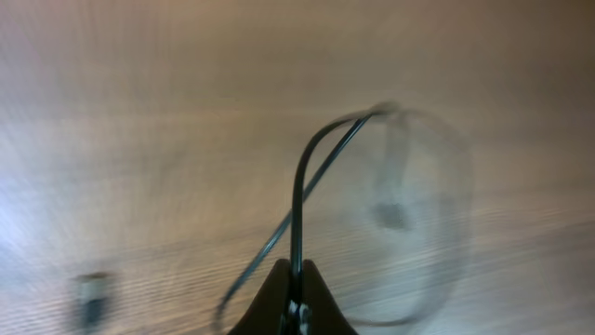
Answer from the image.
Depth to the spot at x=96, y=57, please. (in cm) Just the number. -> 19.2
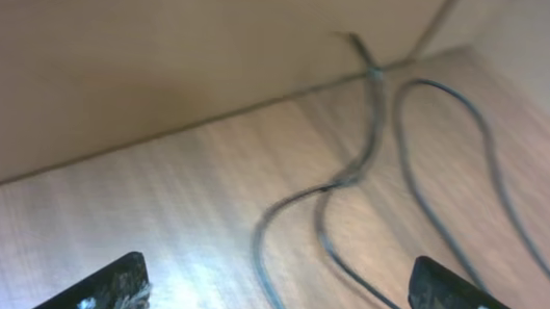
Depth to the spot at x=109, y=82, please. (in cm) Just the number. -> 20.0
